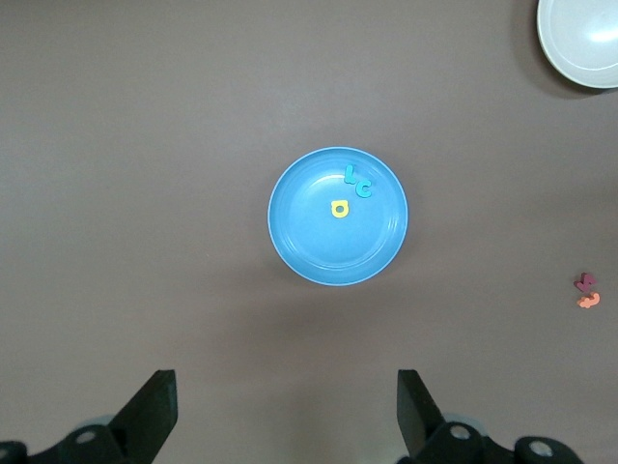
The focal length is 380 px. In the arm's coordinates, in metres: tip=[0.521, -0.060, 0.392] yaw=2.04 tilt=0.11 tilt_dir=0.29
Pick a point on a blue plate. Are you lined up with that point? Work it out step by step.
Blue plate: pixel (309, 244)
Spot straight below the gripper: (310, 225)
Error right in the image ~ -0.001 m
Error up in the image ~ -0.026 m
Image right, in the arm's axes = (cos(yaw), sin(yaw)) = (cos(2.04), sin(2.04)) = (-0.452, 0.892)
Image up, in the arm's axes = (-sin(yaw), cos(yaw)) = (-0.892, -0.452)
Move = error right * image right + error up * image up = -0.001 * (-0.452, 0.892) + (-0.026) * (-0.892, -0.452) = (0.024, 0.011) m
New position = tip + move = (0.521, -0.060) + (0.024, 0.011) = (0.545, -0.049) m
Distance to move = sqrt(0.024**2 + 0.011**2) = 0.026 m
Lined up (within 0.02 m)? 0.026 >= 0.02, so no
